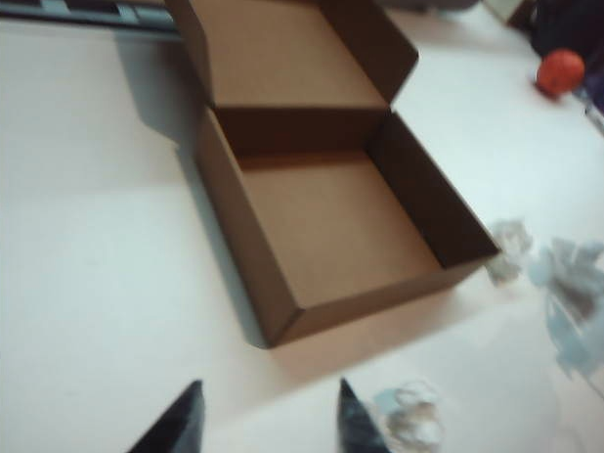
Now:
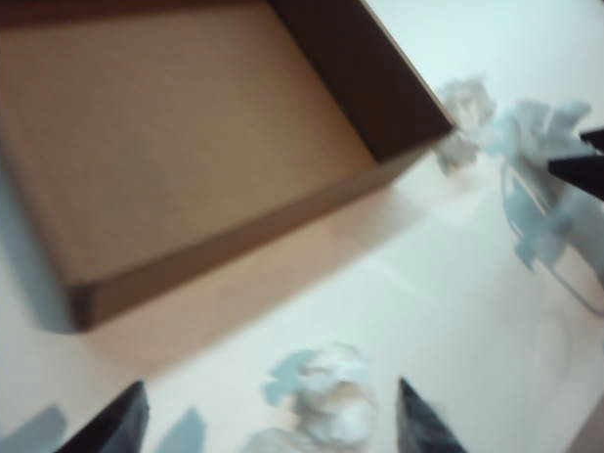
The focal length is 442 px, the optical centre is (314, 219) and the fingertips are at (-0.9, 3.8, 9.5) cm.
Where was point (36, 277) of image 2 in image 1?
[246, 312]
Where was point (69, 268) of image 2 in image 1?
[295, 297]
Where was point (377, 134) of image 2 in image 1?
[444, 251]
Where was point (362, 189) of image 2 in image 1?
[434, 285]
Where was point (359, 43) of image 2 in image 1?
[432, 190]
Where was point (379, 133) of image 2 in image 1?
[445, 250]
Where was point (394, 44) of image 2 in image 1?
[455, 191]
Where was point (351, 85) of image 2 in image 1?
[426, 216]
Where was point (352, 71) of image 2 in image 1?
[427, 207]
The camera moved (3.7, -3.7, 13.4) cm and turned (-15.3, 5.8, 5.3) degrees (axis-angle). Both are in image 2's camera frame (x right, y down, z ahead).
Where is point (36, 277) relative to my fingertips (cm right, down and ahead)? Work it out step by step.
Match in image 1: (246, 312)
Lens distortion: small
Without the rotation = (246, 312) rotated by (15.3, -5.8, -5.3) degrees = (205, 201)
Parallax in x = 205 - 36 = 169 px
Pixels from centre = 205 - 314 = -109 px
Depth = (focal length * move right - pixels from centre * move ahead) / parallax = (442 * 3.7 - (-109) * 13.4) / 169 = (1635.4 - (-1460.6)) / 169 = 3096 / 169 = 18.3 cm
Right of the camera = (x - centre x) * depth / focal length = (36 - 314) * 18.3 / 442 = -11.5 cm
Down from the camera = (y - centre y) * depth / focal length = (277 - 219) * 18.3 / 442 = 2.4 cm
Offset = (right, down, depth) - fingertips = (-11.5, 2.4, 18.3) - (-0.9, 3.8, 9.5) = (-10.6, -1.4, 8.8) cm
Would the fingertips close on that exact spot? no
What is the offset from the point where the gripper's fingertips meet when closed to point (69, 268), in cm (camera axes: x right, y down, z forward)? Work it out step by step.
Match in image 1: (295, 297)
Lens distortion: small
Without the rotation = (295, 297) rotated by (15.3, -5.8, -5.3) degrees = (252, 182)
Parallax in x = 252 - 69 = 183 px
Pixels from centre = 252 - 314 = -62 px
Depth = (focal length * move right - pixels from centre * move ahead) / parallax = (442 * 3.7 - (-62) * 13.4) / 183 = (1635.4 - (-830.8)) / 183 = 2466.2 / 183 = 13.5 cm
Right of the camera = (x - centre x) * depth / focal length = (69 - 314) * 13.5 / 442 = -7.5 cm
Down from the camera = (y - centre y) * depth / focal length = (268 - 219) * 13.5 / 442 = 1.5 cm
Offset = (right, down, depth) - fingertips = (-7.5, 1.5, 13.5) - (-0.9, 3.8, 9.5) = (-6.6, -2.3, 4.0) cm
Would the fingertips close on that exact spot? no
